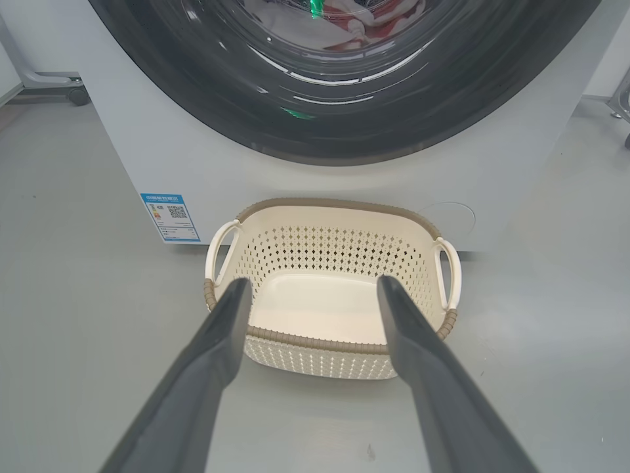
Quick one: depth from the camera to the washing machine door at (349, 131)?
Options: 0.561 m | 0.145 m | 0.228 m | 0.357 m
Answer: 0.357 m
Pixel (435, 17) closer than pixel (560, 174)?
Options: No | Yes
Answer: Yes
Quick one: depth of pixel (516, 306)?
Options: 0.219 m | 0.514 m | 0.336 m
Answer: 0.514 m
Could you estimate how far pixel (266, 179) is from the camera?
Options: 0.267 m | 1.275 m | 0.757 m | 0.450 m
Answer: 0.450 m
